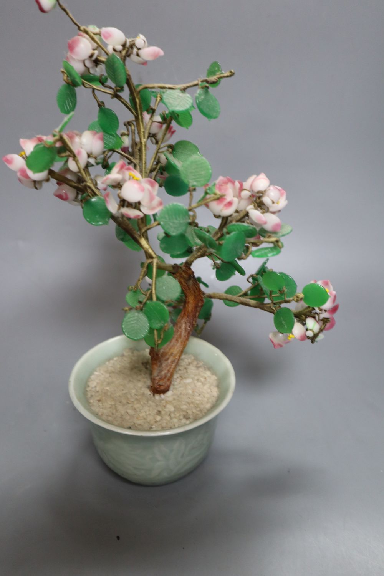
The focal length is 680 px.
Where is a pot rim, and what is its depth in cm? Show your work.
Position in the image: (161, 432)
Endpoints: (71, 397), (233, 391)
Apparent span = sqrt((233 - 71)^2 + (397 - 391)^2) = 162 px
Real span ≈ 15.5 cm
Depth = focal length * real span / apparent span = 680 * 15.5 / 162 = 65.1 cm
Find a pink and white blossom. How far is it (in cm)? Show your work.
Position in the image: (229, 197)
Endpoints: (215, 215), (240, 181)
Apparent span = sqrt((240 - 215)^2 + (215 - 181)^2) = 42 px
Real span ≈ 3.5 cm
Depth = focal length * real span / apparent span = 680 * 3.5 / 42 = 56.7 cm
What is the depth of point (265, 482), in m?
0.702
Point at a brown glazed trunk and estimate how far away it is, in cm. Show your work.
Position in the image: (181, 333)
Endpoints: (158, 393), (190, 267)
Apparent span = sqrt((190 - 158)^2 + (393 - 267)^2) = 130 px
Real span ≈ 13.2 cm
Depth = focal length * real span / apparent span = 680 * 13.2 / 130 = 69.0 cm
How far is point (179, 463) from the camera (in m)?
0.671
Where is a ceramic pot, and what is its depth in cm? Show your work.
Position in the image: (152, 444)
Endpoints: (72, 401), (213, 432)
Apparent span = sqrt((213 - 72)^2 + (432 - 401)^2) = 144 px
Real span ≈ 14.1 cm
Depth = focal length * real span / apparent span = 680 * 14.1 / 144 = 66.6 cm
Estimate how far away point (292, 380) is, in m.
0.846
